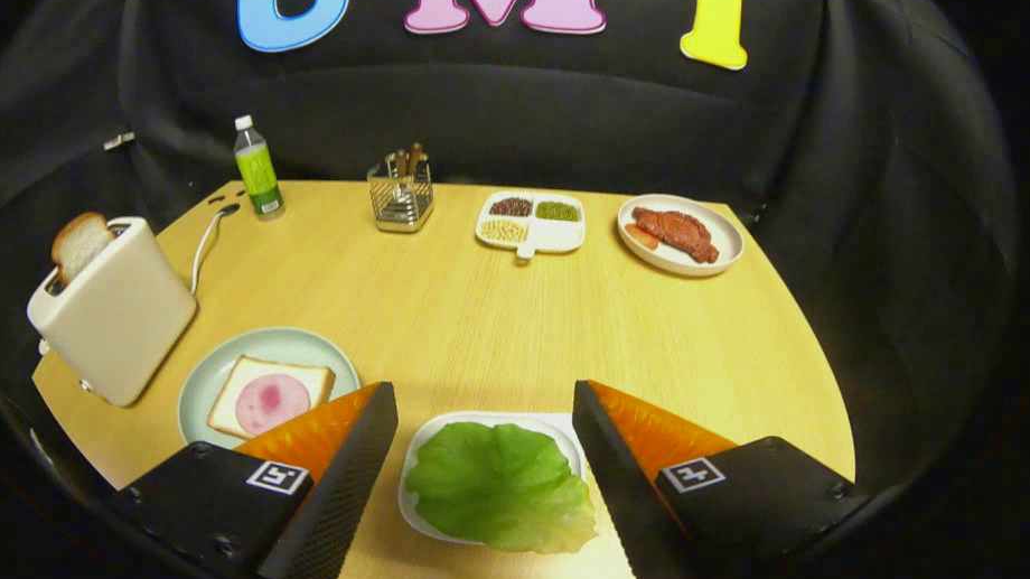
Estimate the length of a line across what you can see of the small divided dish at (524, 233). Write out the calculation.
Physical size ≈ 16.0 cm
Edge pixels: (476, 224), (584, 224)
Size in the image = 584 - 476 = 108 px
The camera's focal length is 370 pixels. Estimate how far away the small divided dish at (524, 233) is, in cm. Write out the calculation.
Depth = focal length * physical size / size in the image = 370 * 16.0 / 108 = 54.8 cm
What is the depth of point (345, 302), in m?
0.416
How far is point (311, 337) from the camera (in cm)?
32.5
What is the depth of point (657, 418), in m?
0.102
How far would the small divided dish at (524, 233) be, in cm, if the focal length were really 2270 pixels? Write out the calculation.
Depth = focal length * physical size / size in the image = 2270 * 16.0 / 108 = 336.3 cm
